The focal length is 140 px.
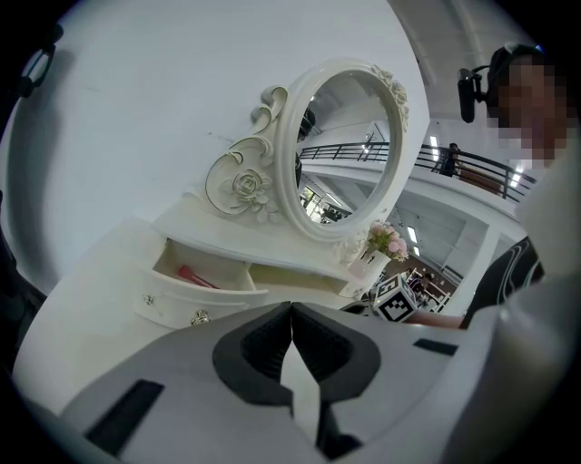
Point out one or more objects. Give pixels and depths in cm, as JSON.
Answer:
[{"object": "red stick", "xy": [194, 276], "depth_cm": 20.4}]

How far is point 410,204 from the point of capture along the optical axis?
248.5 centimetres

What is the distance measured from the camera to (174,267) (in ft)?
0.626

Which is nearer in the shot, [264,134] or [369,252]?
[264,134]

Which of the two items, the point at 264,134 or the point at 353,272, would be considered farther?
the point at 353,272

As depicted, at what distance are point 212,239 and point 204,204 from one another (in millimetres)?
119

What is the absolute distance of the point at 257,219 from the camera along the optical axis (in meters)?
0.341

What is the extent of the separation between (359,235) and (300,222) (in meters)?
0.322

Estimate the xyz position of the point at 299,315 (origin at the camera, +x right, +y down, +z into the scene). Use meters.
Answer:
(0.007, 0.062, 0.093)

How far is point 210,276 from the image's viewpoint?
23.3 cm

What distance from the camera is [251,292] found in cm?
17.2

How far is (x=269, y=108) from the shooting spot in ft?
0.736

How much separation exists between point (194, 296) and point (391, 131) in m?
0.810

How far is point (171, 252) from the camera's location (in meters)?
0.182

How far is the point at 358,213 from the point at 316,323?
548 millimetres

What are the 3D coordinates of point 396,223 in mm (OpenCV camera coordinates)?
(3087, -303, 3396)

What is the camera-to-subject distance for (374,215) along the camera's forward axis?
0.521 m

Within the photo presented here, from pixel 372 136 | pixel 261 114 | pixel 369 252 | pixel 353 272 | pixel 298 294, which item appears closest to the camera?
pixel 261 114
